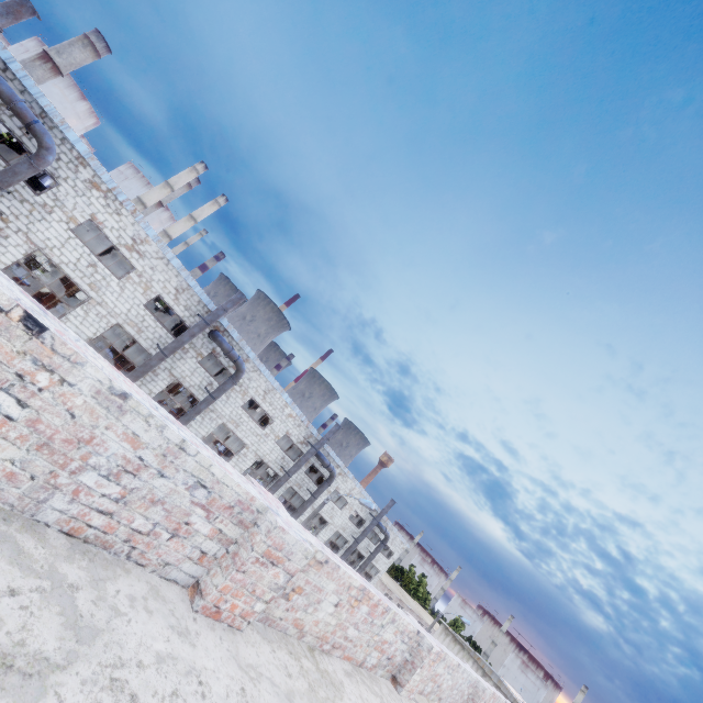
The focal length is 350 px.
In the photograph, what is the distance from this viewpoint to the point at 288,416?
26875 millimetres

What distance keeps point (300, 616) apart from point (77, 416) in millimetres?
3014

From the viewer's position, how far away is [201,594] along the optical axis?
257 cm

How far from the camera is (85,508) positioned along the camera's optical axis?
2.06 meters

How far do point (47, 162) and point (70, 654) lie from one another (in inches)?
763

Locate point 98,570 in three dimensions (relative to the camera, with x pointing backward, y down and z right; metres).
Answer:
(-2.05, 1.28, -1.48)

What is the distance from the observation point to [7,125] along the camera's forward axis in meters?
14.3

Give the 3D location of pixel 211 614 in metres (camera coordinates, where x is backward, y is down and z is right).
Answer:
(-2.61, 1.95, -1.04)

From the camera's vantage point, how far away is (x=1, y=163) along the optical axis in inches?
571

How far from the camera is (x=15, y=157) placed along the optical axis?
26.8 meters

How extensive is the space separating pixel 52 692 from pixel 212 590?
1.28 metres

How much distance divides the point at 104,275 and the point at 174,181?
63635mm

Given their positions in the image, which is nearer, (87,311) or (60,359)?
(60,359)

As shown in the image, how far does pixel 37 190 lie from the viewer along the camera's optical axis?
27641 millimetres

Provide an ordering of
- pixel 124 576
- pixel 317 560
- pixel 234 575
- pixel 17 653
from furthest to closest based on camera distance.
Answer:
pixel 317 560, pixel 234 575, pixel 124 576, pixel 17 653

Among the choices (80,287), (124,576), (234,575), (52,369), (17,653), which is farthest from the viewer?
(80,287)

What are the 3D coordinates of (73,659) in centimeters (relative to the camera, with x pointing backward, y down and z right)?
(-153, 134, -121)

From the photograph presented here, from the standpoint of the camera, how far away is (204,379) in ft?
72.9

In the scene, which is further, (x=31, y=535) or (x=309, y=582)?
(x=309, y=582)

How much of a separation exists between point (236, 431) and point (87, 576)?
24.1 meters

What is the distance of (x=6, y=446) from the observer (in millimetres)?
1759

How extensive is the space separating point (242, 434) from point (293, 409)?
160 inches

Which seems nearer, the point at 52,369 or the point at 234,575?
the point at 52,369
